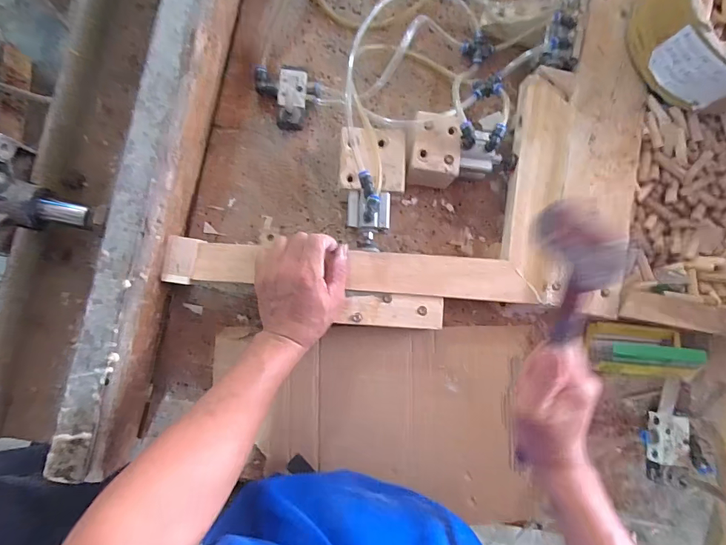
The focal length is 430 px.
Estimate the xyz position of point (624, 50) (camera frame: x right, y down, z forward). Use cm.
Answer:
(35.7, -30.3, 58.1)

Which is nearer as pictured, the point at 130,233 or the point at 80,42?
the point at 130,233

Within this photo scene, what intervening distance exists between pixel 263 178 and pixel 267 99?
0.363 feet

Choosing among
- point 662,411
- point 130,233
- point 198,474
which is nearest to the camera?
point 198,474

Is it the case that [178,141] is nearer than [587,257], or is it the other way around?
[587,257]

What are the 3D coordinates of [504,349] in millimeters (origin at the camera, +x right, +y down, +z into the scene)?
(190, 103, 573)

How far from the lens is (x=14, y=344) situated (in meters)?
0.531

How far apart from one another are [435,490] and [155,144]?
561mm

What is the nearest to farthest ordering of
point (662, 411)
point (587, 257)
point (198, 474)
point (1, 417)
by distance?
point (587, 257) < point (198, 474) < point (1, 417) < point (662, 411)

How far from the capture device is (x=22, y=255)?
52.3 cm

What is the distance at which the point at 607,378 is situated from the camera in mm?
608

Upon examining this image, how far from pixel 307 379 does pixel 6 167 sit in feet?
1.403

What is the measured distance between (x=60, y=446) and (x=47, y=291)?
0.213 metres

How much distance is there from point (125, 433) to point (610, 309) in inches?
24.63

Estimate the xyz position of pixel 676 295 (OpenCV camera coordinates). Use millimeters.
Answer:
(419, 30, 568)

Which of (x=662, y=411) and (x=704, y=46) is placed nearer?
(x=704, y=46)

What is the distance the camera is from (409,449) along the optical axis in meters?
0.567

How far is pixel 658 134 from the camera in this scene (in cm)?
57.7

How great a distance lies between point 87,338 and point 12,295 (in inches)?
5.74

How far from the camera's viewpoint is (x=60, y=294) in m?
0.570

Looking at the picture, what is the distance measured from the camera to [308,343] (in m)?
0.488

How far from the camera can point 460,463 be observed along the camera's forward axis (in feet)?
1.901

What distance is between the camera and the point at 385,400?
1.882 feet
